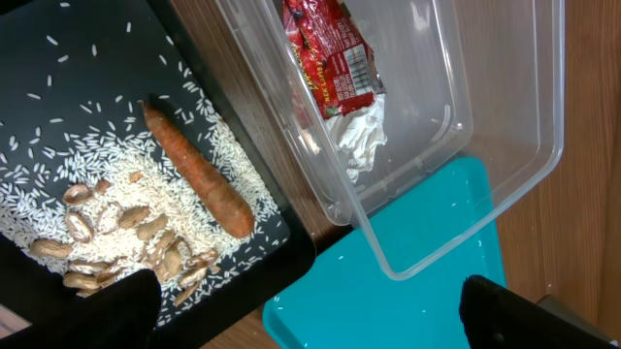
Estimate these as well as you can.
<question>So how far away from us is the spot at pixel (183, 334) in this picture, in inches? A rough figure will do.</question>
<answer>11 in</answer>
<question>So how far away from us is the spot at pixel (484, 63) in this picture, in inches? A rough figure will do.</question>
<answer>11 in</answer>
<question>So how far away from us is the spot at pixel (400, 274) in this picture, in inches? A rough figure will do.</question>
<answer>9 in</answer>
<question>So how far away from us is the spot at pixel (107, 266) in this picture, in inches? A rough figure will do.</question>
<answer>10 in</answer>
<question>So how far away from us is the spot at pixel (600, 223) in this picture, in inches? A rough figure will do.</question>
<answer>22 in</answer>
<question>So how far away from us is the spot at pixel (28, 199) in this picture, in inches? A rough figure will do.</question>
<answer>8 in</answer>
